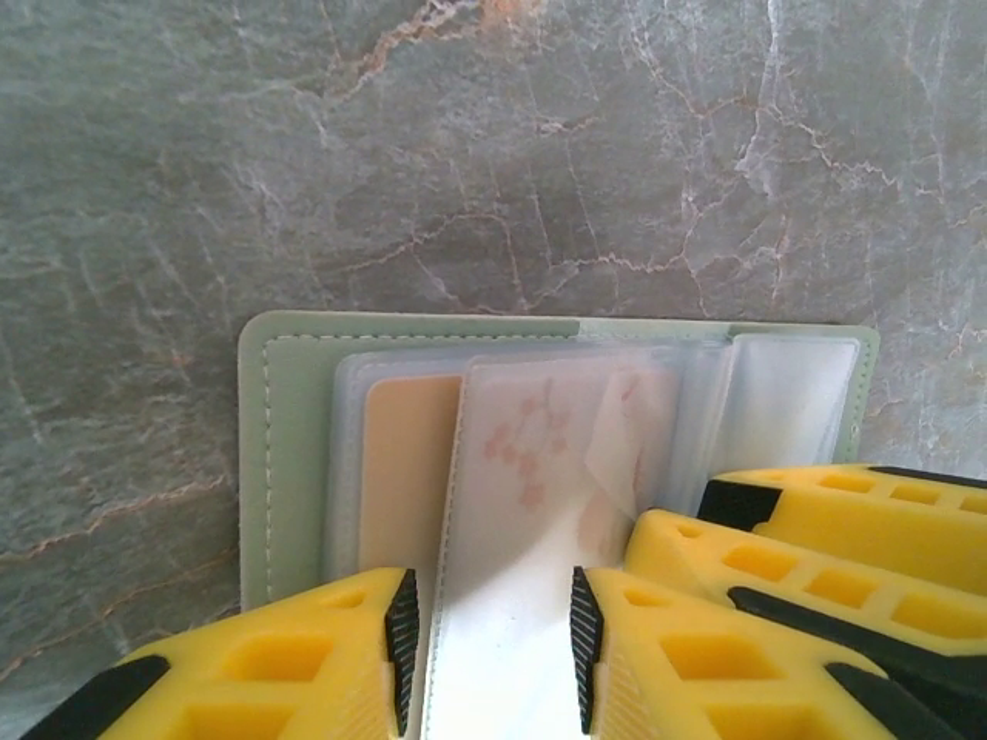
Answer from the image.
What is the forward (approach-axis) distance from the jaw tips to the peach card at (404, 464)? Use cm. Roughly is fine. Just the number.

1

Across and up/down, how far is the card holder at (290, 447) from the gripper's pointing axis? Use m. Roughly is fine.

0.03 to the left; 0.02 up

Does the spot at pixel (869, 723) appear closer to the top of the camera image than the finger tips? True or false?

false

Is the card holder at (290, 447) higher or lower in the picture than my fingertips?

higher

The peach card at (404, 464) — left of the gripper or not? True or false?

true

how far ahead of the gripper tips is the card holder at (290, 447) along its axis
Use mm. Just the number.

6

